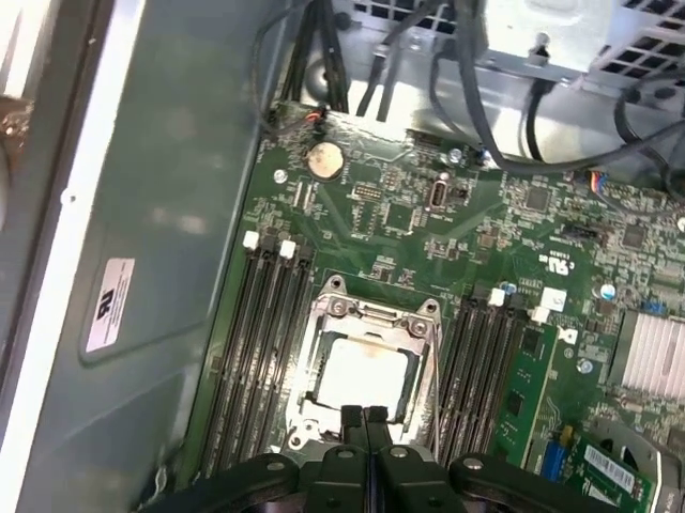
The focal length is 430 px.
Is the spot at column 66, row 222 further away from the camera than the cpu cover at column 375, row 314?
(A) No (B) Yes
(A) No
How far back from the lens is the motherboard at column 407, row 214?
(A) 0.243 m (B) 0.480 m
(A) 0.243 m
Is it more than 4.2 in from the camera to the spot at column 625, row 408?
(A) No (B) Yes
(B) Yes
